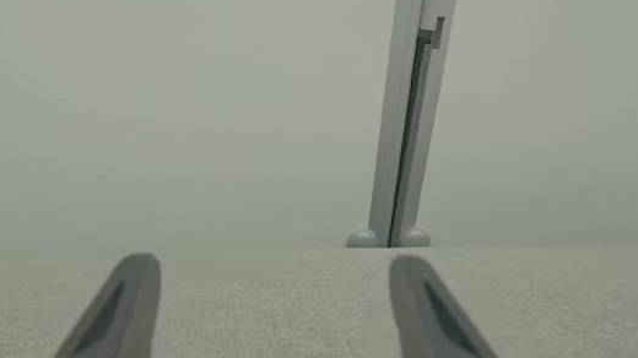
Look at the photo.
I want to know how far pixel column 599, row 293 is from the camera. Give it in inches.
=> 16.0 inches
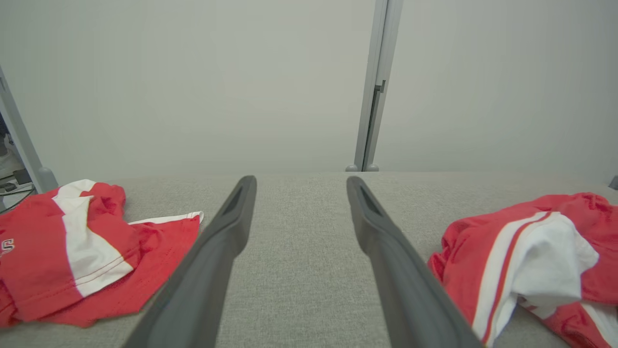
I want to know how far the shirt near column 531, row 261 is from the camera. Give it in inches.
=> 7.0 inches
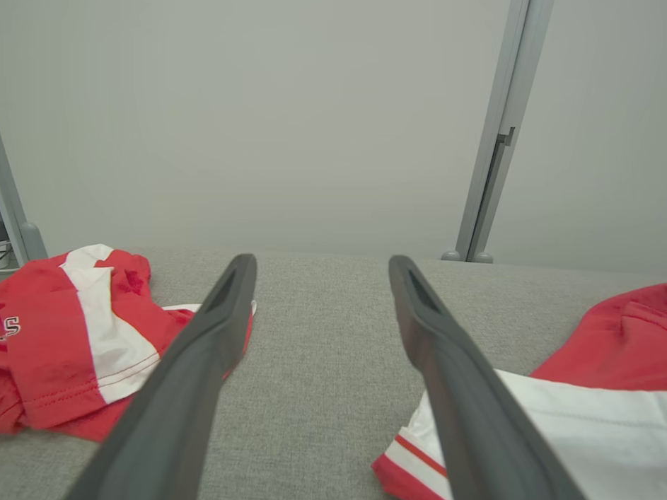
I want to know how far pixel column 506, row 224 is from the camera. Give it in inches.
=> 28.1 inches
